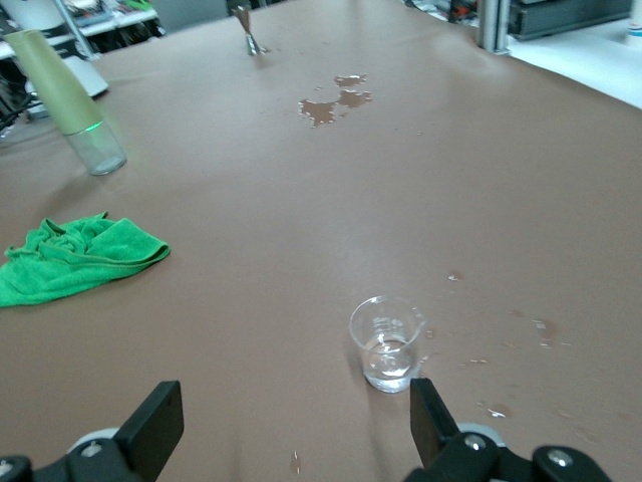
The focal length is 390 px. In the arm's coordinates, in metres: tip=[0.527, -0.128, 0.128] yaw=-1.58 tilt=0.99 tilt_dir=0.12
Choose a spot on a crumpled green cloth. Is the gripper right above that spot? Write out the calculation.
Crumpled green cloth: at (75, 256)
Going straight down, the gripper lands: below the image
Error right in the image ≈ -0.307 m
Error up in the image ≈ 0.257 m
Image right, in the arm's axes = (cos(yaw), sin(yaw)) = (cos(-1.58), sin(-1.58)) = (-0.009, -1.000)
Image up, in the arm's axes = (-sin(yaw), cos(yaw)) = (1.000, -0.009)
Move = error right × image right + error up × image up = -0.307 × (-0.009, -1.000) + 0.257 × (1.000, -0.009) = (0.260, 0.305) m
Goal = tip + move = (0.527, -0.128) + (0.260, 0.305) = (0.787, 0.177) m
Distance to move = √(0.260² + 0.305²) = 0.401 m
Lined up (within 0.02 m)? 0.401 ≥ 0.02, so no
